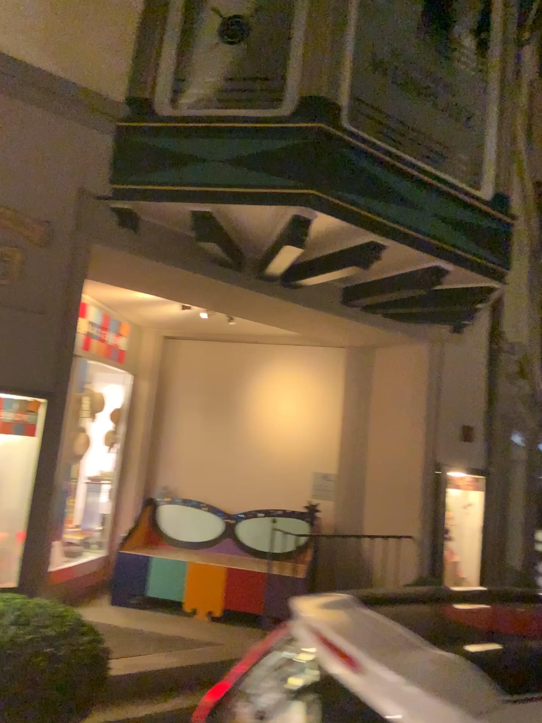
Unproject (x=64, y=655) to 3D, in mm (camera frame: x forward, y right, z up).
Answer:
(2373, -810, -1191)

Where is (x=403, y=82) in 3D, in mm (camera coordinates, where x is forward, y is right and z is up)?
(3811, 849, 1724)

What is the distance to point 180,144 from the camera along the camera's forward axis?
334cm

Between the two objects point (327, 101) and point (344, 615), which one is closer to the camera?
point (344, 615)

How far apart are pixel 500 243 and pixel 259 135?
1847 millimetres

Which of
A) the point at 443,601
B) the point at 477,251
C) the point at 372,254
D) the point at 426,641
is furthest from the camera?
the point at 477,251

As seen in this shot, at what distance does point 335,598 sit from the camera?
1607 mm

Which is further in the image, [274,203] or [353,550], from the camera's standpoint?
[353,550]

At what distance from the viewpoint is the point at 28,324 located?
3062mm

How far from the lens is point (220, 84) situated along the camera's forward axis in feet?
11.5

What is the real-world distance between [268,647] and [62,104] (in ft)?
9.53

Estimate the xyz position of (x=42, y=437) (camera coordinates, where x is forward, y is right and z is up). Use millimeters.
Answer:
(3064, -1161, -429)

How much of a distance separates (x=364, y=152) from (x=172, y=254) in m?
1.27

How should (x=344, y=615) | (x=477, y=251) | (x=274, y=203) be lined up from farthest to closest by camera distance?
(x=477, y=251)
(x=274, y=203)
(x=344, y=615)

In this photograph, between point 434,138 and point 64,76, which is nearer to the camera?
point 64,76

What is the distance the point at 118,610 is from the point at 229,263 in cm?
288

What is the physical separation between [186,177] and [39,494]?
183cm

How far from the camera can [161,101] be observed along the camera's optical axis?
352 centimetres

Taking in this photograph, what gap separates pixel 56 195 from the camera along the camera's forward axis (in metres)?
3.22

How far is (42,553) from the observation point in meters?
3.01

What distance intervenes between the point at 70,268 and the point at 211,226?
0.87 m

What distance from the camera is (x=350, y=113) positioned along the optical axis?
3.42 meters

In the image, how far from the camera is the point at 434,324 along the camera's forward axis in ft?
15.5
